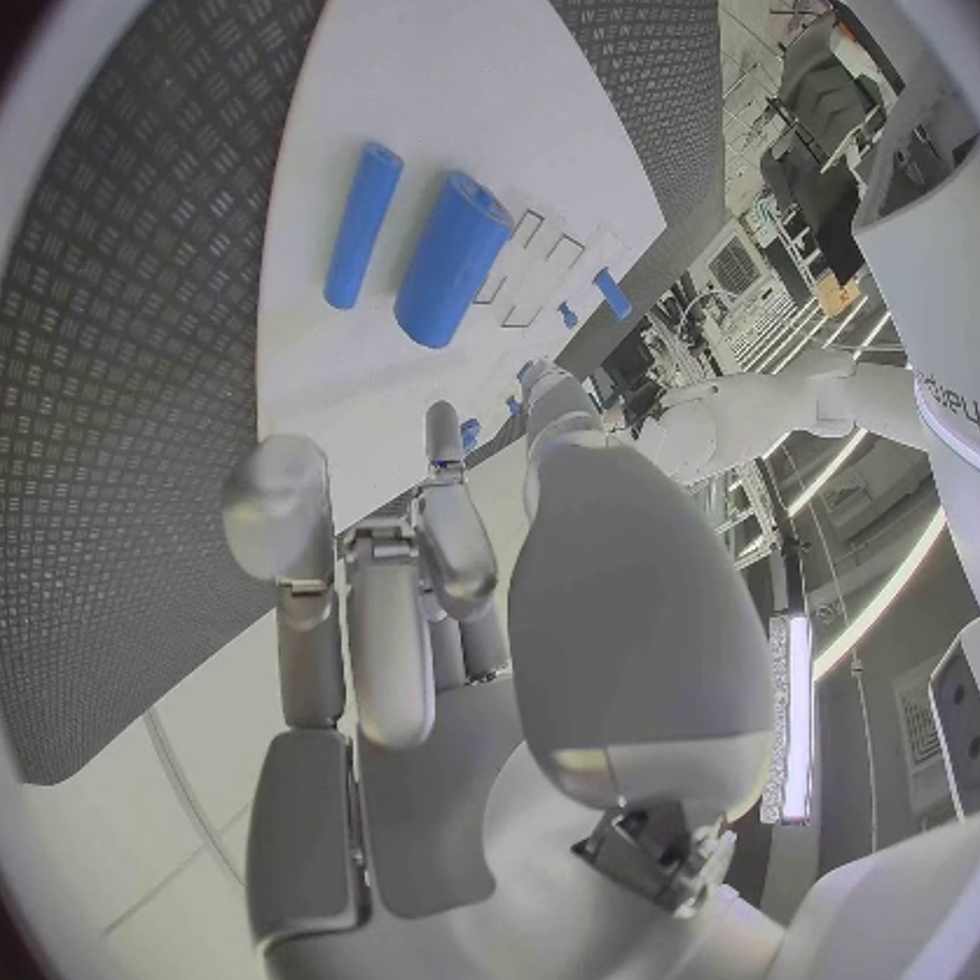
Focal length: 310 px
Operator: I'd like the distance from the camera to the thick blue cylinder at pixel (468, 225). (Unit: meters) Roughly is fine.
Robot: about 0.10 m
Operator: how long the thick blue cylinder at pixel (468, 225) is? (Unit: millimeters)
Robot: about 62 mm
